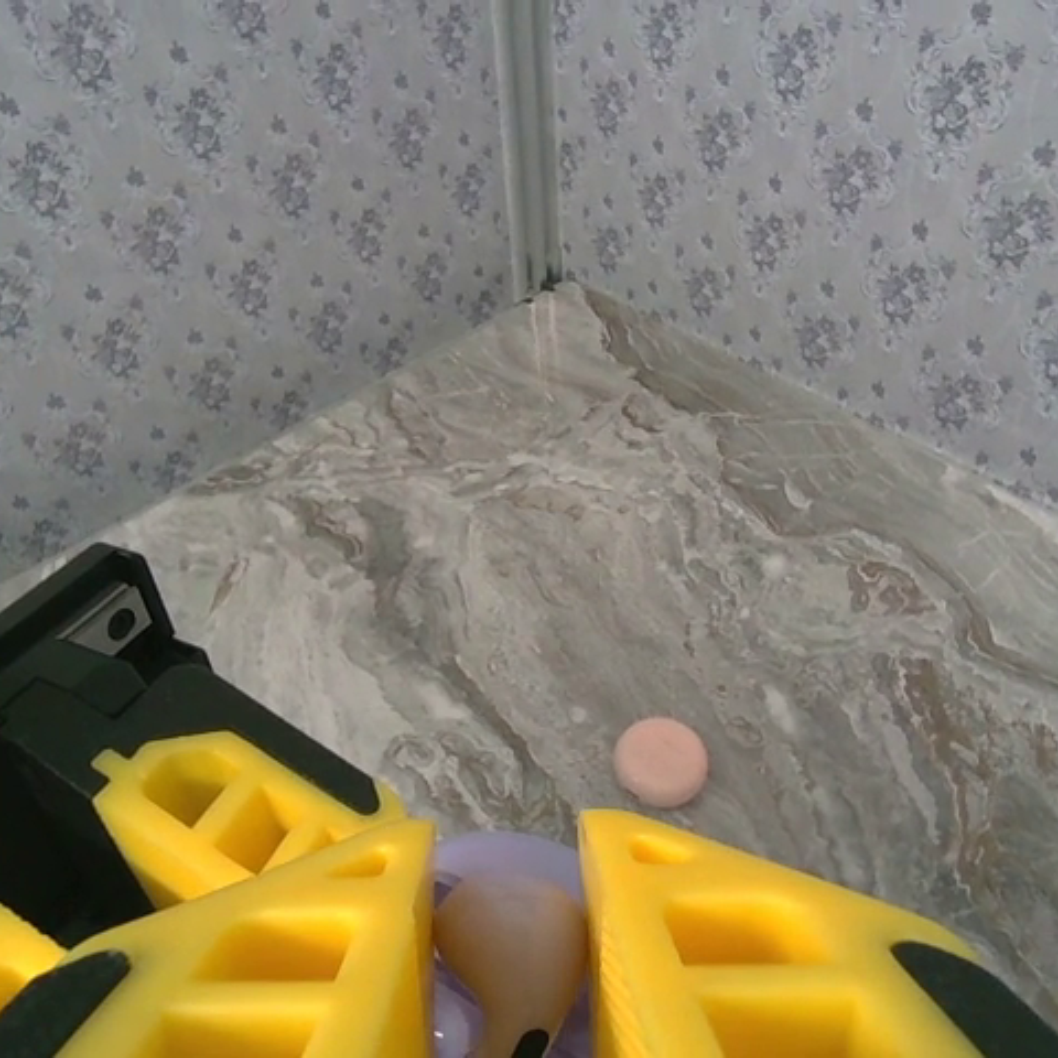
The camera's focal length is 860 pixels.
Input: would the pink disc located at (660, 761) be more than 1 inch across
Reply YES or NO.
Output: YES
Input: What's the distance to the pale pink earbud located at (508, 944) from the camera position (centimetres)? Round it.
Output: About 8 centimetres from the camera.
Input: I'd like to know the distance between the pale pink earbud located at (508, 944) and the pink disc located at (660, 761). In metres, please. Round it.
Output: I get 0.39 metres.
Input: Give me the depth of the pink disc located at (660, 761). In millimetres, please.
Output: Roughly 454 millimetres from the viewpoint.
